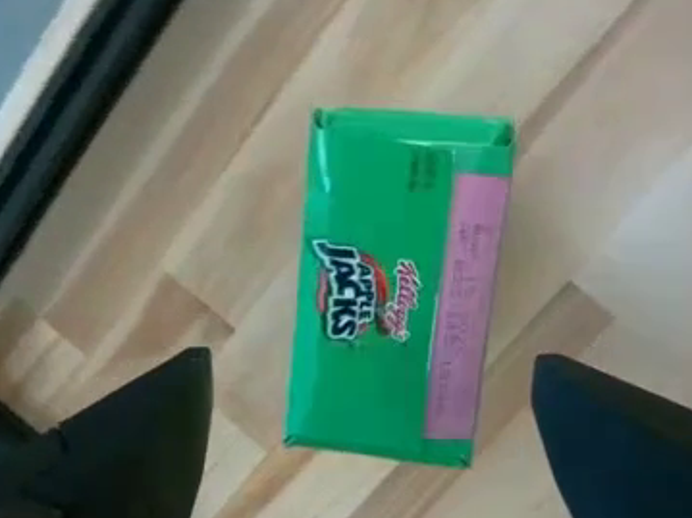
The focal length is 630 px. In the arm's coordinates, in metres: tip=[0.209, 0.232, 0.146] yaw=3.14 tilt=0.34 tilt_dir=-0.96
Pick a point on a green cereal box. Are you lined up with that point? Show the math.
Green cereal box: at (396, 284)
Going straight down, the gripper lands at: (384, 358)
Error right in the image ≈ 0.003 m
Error up in the image ≈ 0.015 m
Image right, in the arm's axes = (cos(yaw), sin(yaw)) = (cos(3.14), sin(3.14)) = (-1.000, 0.002)
Image up, in the arm's axes = (-sin(yaw), cos(yaw)) = (-0.002, -1.000)
Move = error right × image right + error up × image up = 0.003 × (-1.000, 0.002) + 0.015 × (-0.002, -1.000) = (-0.003, -0.015) m
New position = tip + move = (0.209, 0.232) + (-0.003, -0.015) = (0.206, 0.217) m
Distance to move = √((-0.003)² + (-0.015)²) = 0.015 m
Lined up (within 0.02 m)? 0.015 < 0.02, so yes
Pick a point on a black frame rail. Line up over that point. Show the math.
Black frame rail: at (62, 168)
Going straight down, the gripper lands at: (384, 358)
Error right in the image ≈ -0.144 m
Error up in the image ≈ 0.051 m
Image right, in the arm's axes = (cos(yaw), sin(yaw)) = (cos(3.14), sin(3.14)) = (-1.000, 0.002)
Image up, in the arm's axes = (-sin(yaw), cos(yaw)) = (-0.002, -1.000)
Move = error right × image right + error up × image up = -0.144 × (-1.000, 0.002) + 0.051 × (-0.002, -1.000) = (0.144, -0.051) m
New position = tip + move = (0.209, 0.232) + (0.144, -0.051) = (0.353, 0.181) m
Distance to move = √(0.144² + (-0.051)²) = 0.153 m
Lined up to begin with (within 0.02 m)? 0.153 ≥ 0.02, so no
